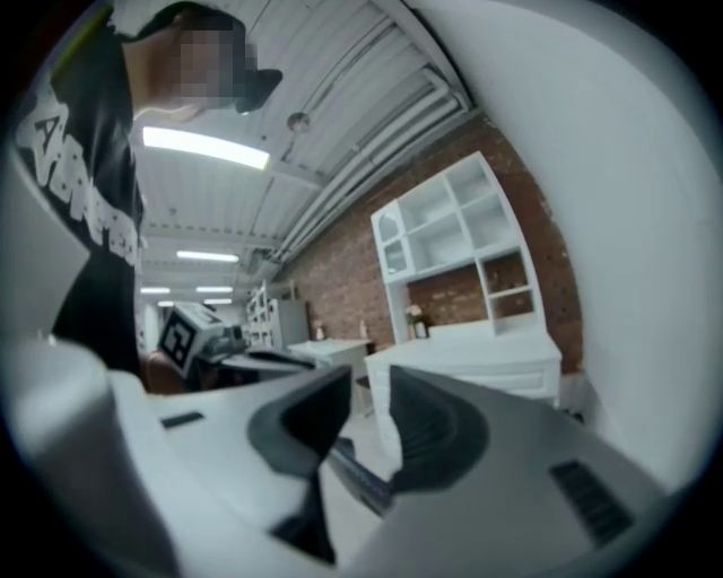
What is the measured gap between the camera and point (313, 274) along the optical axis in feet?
9.592

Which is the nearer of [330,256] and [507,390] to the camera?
[507,390]

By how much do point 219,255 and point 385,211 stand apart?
10.900ft

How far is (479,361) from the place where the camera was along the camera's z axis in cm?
59.8

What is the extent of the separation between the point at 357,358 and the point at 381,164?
2.140 meters

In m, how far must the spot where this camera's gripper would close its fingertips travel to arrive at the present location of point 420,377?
0.044

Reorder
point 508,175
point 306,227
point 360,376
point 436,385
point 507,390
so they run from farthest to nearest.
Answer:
point 306,227, point 360,376, point 508,175, point 507,390, point 436,385

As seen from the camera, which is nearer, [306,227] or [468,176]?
[468,176]

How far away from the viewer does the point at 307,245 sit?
10.253ft

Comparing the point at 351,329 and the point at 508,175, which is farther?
the point at 351,329

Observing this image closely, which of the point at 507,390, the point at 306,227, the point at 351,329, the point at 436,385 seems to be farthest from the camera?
the point at 306,227

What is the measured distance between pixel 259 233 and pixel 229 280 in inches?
109.51

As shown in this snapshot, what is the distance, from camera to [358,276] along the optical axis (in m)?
2.099

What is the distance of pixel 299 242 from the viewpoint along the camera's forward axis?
2.890 m

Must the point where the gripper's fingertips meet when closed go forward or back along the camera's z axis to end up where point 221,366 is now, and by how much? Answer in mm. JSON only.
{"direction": "forward", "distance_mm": 23}

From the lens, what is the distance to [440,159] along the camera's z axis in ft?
4.311

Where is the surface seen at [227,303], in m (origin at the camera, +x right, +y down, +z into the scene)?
(-4.477, 0.629, 4.490)

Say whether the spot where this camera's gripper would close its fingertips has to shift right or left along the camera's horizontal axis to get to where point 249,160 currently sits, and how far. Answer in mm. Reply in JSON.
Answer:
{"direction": "left", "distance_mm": 1076}

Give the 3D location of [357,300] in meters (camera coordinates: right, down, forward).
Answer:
(-0.118, 0.219, 2.116)

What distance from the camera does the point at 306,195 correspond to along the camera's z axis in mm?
2317

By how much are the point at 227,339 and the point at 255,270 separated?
4.643 metres

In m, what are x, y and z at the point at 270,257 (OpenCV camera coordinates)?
(-2.174, -0.580, 3.472)

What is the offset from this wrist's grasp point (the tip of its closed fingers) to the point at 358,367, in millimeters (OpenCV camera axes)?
(-81, 846, 1580)

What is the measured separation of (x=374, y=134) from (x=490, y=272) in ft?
6.135

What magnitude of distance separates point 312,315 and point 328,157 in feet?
8.231

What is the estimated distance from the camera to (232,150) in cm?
98.7

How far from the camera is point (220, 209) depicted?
2.011 meters
